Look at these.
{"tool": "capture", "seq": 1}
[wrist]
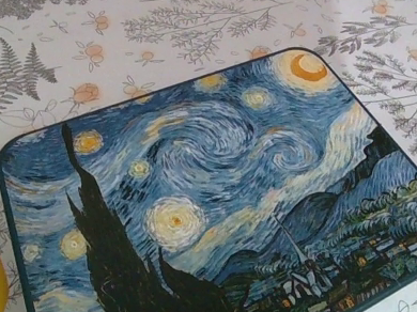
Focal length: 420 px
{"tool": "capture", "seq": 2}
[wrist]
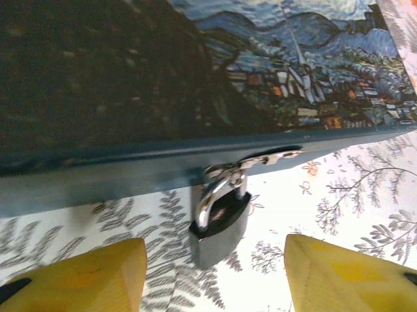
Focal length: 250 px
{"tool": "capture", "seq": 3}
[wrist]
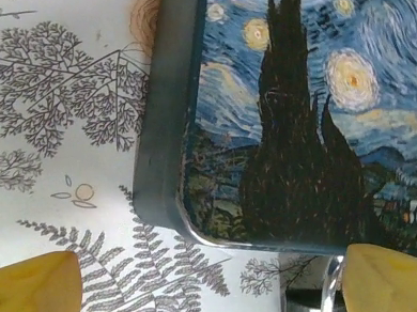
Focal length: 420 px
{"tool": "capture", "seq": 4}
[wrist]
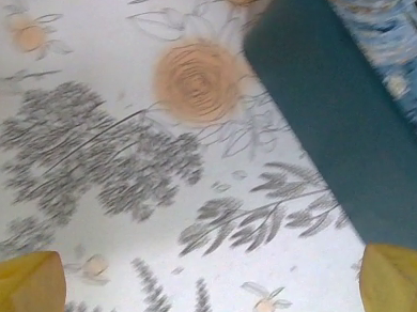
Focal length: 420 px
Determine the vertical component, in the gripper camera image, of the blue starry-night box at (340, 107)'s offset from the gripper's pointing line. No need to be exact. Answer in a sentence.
According to the wrist camera, the blue starry-night box at (340, 107) sits relative to the claw's center line at 1 cm up.
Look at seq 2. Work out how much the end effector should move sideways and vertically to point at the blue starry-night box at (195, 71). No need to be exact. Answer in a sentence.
In the plane perpendicular to the gripper's axis, the tool must move to align with the blue starry-night box at (195, 71) by 1 cm left and 6 cm up.
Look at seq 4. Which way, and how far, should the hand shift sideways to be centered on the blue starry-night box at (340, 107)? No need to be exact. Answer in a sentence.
The arm's lateral step to align the jaws with the blue starry-night box at (340, 107) is 5 cm right.
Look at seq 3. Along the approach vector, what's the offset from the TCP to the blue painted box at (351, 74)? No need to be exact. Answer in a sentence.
The along-axis distance from the fingertips to the blue painted box at (351, 74) works out to 7 cm.
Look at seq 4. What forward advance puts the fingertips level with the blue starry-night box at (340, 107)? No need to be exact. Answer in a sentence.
Along where the gripper points, the separation between its tips and the blue starry-night box at (340, 107) is 7 cm.
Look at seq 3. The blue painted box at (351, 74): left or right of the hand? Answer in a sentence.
Aligning the TCP with the blue painted box at (351, 74) requires a shift to the right.
